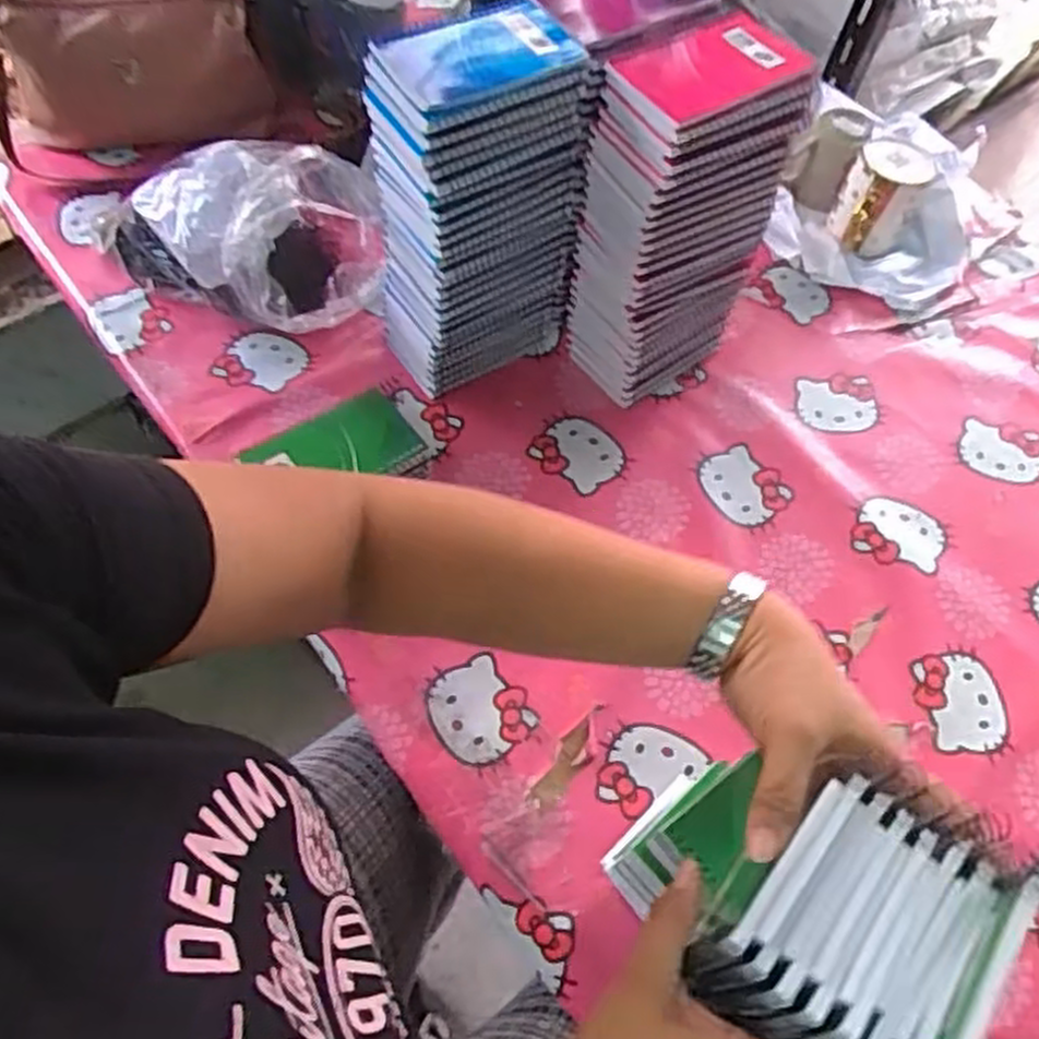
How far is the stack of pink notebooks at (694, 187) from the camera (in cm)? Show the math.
Edge pixels: (742, 12), (596, 383)
Real span ~ 33.9 cm
Apparent span = sqrt((742 - 596)**2 + (383 - 12)**2) = 399 px
Focal length ~ 860 px
Distance = focal length * real span / apparent span = 860 * 33.9 / 399 = 73.1 cm
